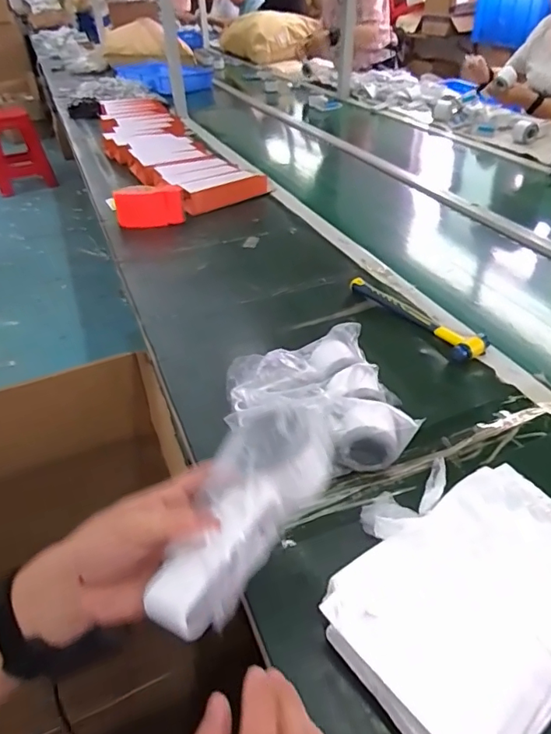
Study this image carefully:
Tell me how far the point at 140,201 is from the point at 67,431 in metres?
0.49

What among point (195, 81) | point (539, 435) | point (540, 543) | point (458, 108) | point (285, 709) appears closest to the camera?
point (285, 709)

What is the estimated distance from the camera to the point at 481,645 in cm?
34.7

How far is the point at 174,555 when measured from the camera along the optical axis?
31.2 cm

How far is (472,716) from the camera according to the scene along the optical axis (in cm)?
31.5

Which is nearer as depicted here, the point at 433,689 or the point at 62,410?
the point at 433,689

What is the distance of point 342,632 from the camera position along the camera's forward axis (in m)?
0.37

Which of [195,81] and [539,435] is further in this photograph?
[195,81]

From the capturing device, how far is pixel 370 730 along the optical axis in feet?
1.14

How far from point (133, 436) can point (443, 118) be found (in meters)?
1.47

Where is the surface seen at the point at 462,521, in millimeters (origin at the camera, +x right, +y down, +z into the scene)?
(157, 130, 414)

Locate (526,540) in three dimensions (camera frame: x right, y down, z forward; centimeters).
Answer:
(20.7, 14.3, 40.6)

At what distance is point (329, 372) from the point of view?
584 mm

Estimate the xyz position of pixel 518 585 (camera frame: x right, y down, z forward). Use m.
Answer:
(0.186, 0.168, 0.376)

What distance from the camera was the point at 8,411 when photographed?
819 mm

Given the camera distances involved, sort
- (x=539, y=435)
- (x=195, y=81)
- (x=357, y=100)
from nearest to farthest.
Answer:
(x=539, y=435) → (x=357, y=100) → (x=195, y=81)

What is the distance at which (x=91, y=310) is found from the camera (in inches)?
89.57

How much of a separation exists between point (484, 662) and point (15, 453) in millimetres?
814

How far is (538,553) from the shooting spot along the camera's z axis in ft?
1.30

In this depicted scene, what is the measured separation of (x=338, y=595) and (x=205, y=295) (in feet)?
1.82

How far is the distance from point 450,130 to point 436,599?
1608 mm

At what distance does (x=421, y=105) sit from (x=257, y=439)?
1.87m

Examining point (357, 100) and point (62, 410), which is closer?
point (62, 410)
